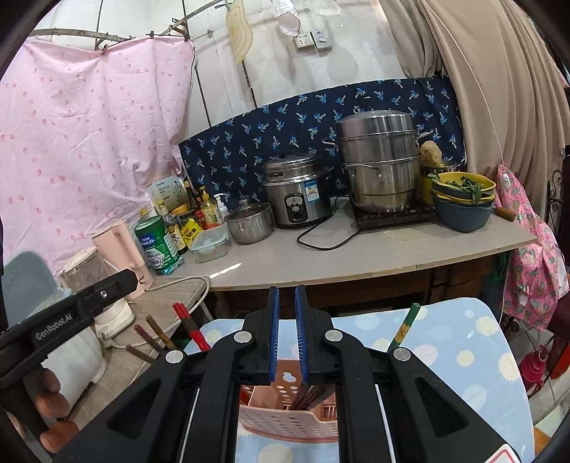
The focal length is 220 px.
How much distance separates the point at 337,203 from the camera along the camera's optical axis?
1.010m

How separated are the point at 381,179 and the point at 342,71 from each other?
69.7 centimetres

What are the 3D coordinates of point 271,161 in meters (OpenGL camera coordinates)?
(-0.055, 0.295, -0.801)

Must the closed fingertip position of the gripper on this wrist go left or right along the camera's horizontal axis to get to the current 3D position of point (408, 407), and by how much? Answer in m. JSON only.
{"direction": "right", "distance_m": 0.031}

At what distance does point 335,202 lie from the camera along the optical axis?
1.021 meters

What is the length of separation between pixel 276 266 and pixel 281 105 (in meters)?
0.727

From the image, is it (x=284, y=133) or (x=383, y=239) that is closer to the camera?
(x=383, y=239)

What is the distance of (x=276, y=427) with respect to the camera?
0.197 m

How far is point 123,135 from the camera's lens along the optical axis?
0.701 meters

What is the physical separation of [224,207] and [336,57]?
38.44 inches

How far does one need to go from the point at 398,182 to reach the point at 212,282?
2.102ft

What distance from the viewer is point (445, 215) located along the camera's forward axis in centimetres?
55.8

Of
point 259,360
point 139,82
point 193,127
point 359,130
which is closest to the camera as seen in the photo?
point 259,360

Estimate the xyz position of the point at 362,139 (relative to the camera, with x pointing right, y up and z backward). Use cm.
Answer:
(22.3, 29.2, -57.5)

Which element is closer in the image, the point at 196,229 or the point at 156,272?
the point at 156,272

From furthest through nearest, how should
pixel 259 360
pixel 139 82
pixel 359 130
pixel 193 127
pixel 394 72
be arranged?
1. pixel 193 127
2. pixel 394 72
3. pixel 139 82
4. pixel 359 130
5. pixel 259 360

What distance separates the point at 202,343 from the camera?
0.765 ft

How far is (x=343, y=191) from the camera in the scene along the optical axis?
1038mm

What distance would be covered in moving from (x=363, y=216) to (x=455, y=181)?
0.377m

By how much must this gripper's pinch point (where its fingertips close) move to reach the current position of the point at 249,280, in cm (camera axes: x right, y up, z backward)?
(-10.3, -7.6, -47.0)

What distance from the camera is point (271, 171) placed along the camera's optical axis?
77.7cm

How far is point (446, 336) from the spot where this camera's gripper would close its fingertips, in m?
0.362

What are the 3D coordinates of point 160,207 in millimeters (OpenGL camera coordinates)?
(-533, 133, -821)

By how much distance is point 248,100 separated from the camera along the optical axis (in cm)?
98.2

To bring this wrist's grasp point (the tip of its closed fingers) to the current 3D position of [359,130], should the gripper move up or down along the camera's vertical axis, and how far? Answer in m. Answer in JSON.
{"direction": "up", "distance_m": 0.356}

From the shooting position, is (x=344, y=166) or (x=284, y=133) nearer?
(x=344, y=166)

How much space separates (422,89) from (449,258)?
0.794m
